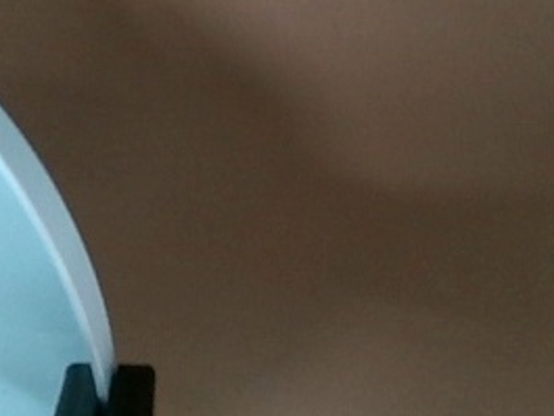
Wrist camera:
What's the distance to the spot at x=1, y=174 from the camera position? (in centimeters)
14.9 cm

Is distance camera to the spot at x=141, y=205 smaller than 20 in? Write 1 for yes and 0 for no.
1

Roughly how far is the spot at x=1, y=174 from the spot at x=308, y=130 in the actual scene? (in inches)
3.5 in

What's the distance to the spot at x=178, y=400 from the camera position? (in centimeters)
27.6 cm

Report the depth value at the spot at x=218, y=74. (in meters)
0.209 m

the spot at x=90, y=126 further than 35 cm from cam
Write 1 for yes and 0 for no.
0

